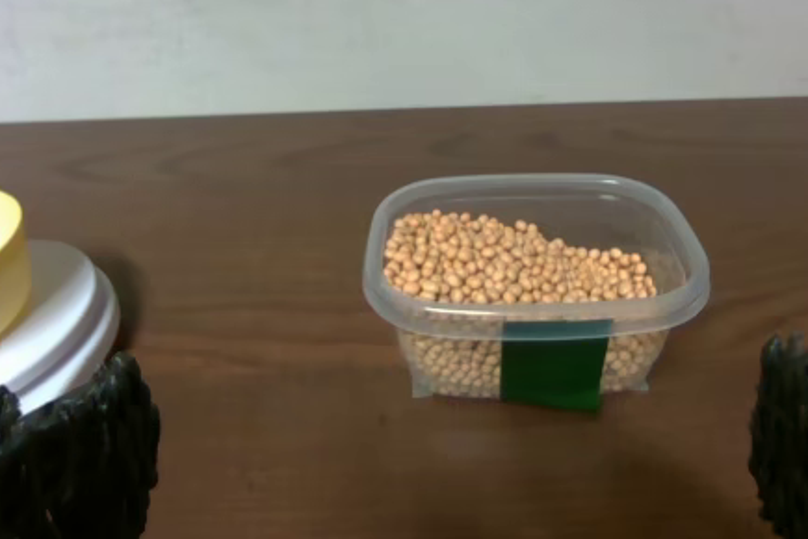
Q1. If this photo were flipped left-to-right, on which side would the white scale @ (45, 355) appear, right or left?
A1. Right

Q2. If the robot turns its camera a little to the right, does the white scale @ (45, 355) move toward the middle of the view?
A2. No

